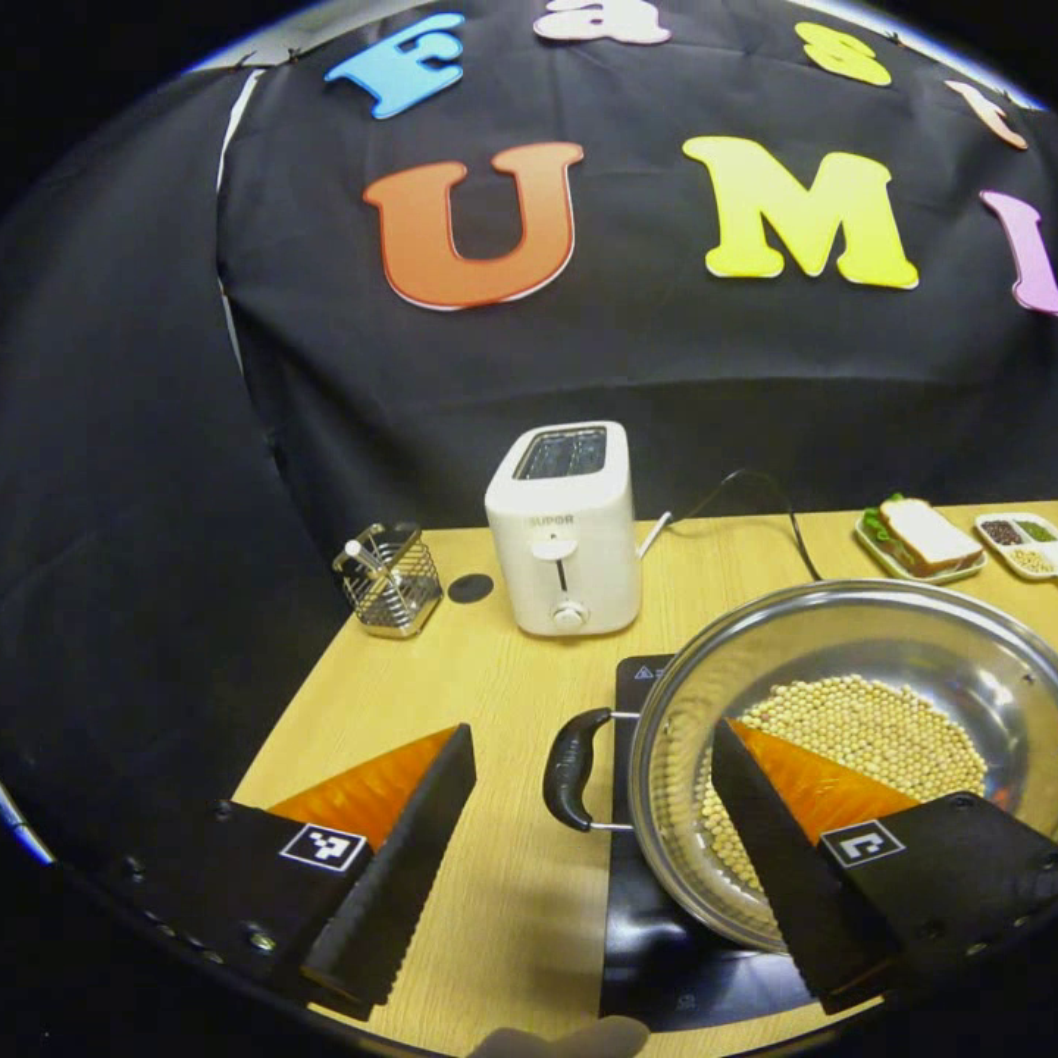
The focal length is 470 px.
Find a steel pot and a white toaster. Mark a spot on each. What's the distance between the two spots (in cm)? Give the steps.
Steel pot: at (992, 664), depth ≈ 21.4 cm
White toaster: at (563, 525), depth ≈ 34.5 cm
Offset in the image plane ≈ 29.9 cm
Depth offset = 34.5 - 21.4 = 13.1 cm
Total distance = √(offset in the image plane² + depth offset²) = √(29.9² + 13.1²) = 32.6 cm
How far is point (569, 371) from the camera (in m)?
0.56
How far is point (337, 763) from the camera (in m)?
0.29
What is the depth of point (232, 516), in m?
0.51
